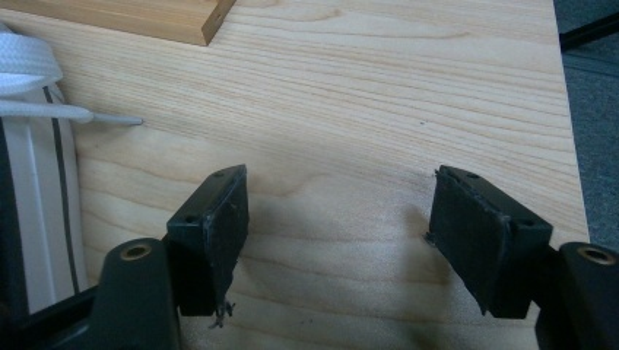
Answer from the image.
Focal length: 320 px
> Based on this photo, what's the distance between pixel <394, 213> and pixel <181, 279>?
(A) 2.8 inches
(B) 1.7 inches
(A) 2.8 inches
> Please determine how far apart pixel <548, 210> and pixel <62, 280> are.
(A) 11.0 inches
(B) 3.4 inches
(C) 6.1 inches
(D) 1.9 inches
(C) 6.1 inches
> Report the point-to-point distance between pixel <66, 96> and pixel <86, 172>.
(A) 15.9 inches
(B) 1.7 inches
(C) 7.6 inches
(D) 3.6 inches
(B) 1.7 inches
> Pixel <181, 279> closer than pixel <548, 210>?
(A) No
(B) Yes
(B) Yes
> Answer this for the image: pixel <66, 96> closer to the camera than pixel <62, 280>?
(A) No
(B) Yes
(A) No
